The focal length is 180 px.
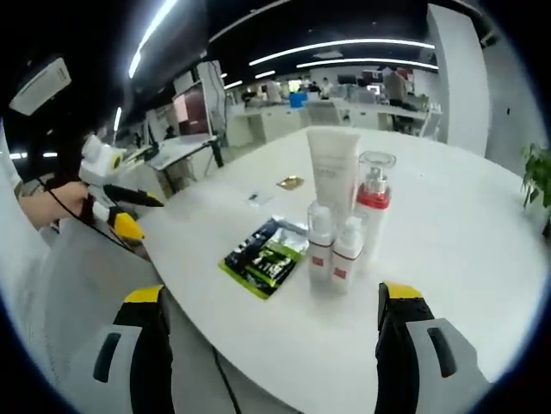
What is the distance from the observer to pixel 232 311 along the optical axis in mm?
222

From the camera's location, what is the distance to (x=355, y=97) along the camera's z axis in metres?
3.236

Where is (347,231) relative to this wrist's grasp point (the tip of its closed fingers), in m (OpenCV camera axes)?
(0.060, -0.033, 0.036)

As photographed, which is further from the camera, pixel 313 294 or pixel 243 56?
pixel 243 56

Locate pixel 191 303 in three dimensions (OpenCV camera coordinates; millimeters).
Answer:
(-127, 150, 239)

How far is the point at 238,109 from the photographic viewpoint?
10.843 feet

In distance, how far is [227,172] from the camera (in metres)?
0.668

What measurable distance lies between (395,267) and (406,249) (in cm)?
4.7

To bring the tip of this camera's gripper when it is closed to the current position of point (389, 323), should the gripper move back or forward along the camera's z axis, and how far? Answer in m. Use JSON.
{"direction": "back", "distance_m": 0.066}

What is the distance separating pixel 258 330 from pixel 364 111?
2.473 meters

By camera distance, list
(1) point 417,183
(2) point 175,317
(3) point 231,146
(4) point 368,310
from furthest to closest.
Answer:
1. (3) point 231,146
2. (1) point 417,183
3. (2) point 175,317
4. (4) point 368,310

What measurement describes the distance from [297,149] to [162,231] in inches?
23.62

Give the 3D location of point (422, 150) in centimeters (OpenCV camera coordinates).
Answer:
(66.2, -25.3, 57.6)

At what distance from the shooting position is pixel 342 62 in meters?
3.410

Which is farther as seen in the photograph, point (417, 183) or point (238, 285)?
point (417, 183)

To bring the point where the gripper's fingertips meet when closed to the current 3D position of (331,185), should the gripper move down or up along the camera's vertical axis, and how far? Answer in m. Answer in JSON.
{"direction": "up", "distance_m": 0.081}

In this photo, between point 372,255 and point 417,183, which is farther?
point 417,183

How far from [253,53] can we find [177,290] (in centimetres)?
543.1

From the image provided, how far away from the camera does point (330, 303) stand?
209mm

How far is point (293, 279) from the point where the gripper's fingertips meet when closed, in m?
0.137

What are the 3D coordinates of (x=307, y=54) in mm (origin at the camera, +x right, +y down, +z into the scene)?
(952, -4123, 3581)

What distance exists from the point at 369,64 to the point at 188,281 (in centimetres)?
539.1

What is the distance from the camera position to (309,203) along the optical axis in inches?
15.98

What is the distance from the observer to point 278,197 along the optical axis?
0.453m

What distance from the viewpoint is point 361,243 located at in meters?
0.166

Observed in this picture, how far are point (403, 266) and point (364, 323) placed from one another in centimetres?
11.4

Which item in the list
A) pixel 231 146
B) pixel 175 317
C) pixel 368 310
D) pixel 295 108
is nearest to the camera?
pixel 368 310
